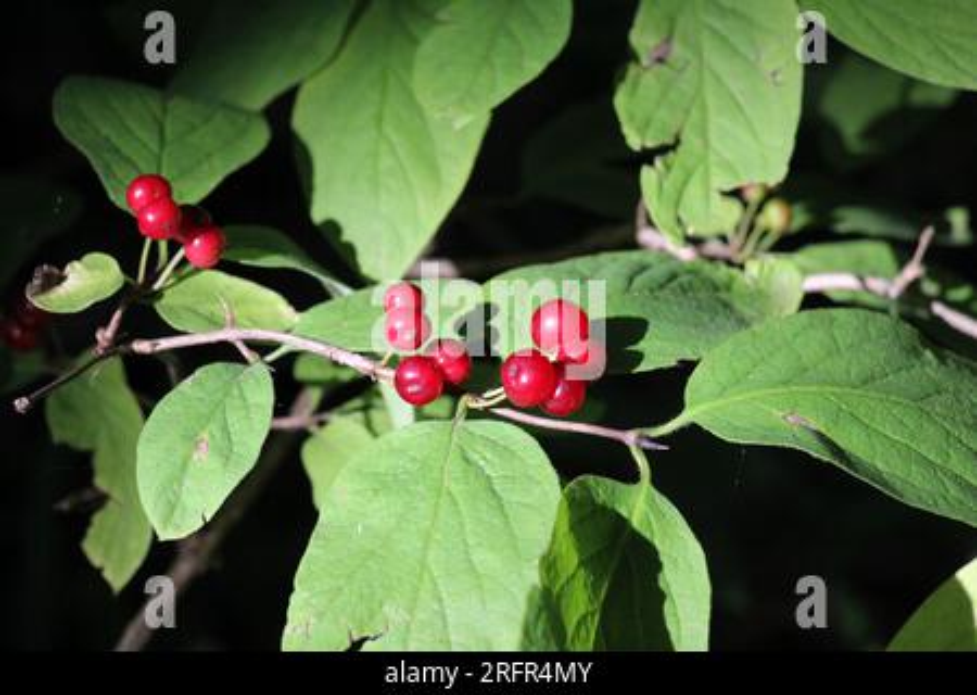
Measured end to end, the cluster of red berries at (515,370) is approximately twenty-six millimetres.
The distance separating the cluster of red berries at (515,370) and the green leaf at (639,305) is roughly twenty-eight millimetres.
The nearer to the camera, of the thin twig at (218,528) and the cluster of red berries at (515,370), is the cluster of red berries.
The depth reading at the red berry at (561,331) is two hundred millimetres.
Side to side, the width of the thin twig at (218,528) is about three millimetres.
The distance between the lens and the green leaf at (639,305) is two hundred seventeen millimetres.
